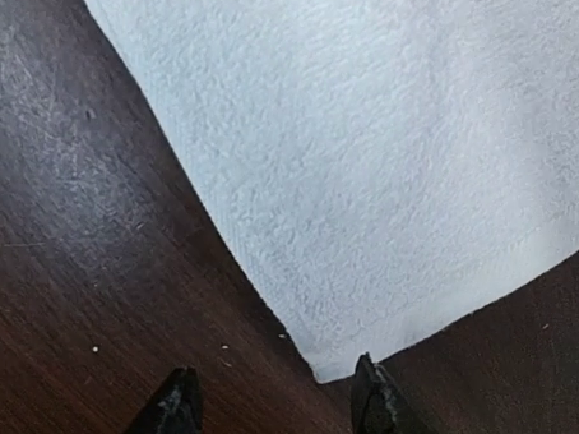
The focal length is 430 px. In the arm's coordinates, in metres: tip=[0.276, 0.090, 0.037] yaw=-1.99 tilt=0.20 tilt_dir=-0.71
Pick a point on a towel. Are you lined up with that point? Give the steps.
Towel: pixel (365, 41)
Where the gripper would land: (272, 323)
Error right in the picture ≈ 0.023 m
Error up in the picture ≈ 0.078 m
Picture right, in the arm's axes = (cos(yaw), sin(yaw)) = (cos(-1.99), sin(-1.99)) = (-0.407, -0.913)
Picture up, in the arm's axes = (-sin(yaw), cos(yaw)) = (0.913, -0.407)
Move = error right * picture right + error up * picture up = 0.023 * (-0.407, -0.913) + 0.078 * (0.913, -0.407) = (0.062, -0.053) m
New position = tip + move = (0.276, 0.090) + (0.062, -0.053) = (0.338, 0.037) m
Length of the move = sqrt(0.062^2 + (-0.053)^2) = 0.082 m
Lined up (within 0.02 m)? 0.082 >= 0.02, so no
